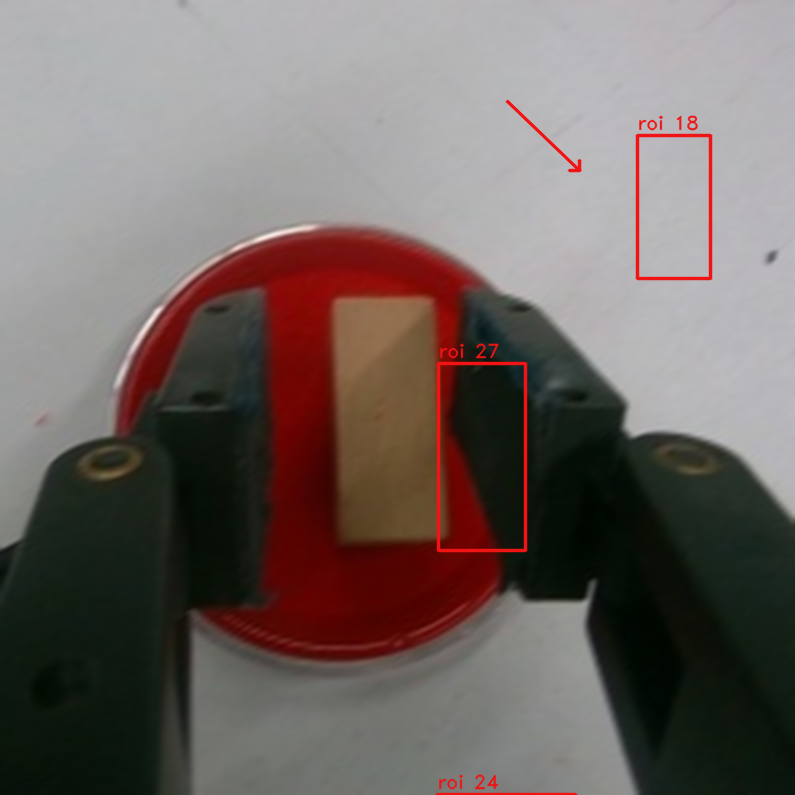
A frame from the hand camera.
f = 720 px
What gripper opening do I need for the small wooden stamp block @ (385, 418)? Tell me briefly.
It's about 0.014m across.
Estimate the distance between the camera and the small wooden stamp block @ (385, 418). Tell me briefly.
It's 0.100m away.
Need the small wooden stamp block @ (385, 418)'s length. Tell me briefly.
It measures roughly 0.034m.
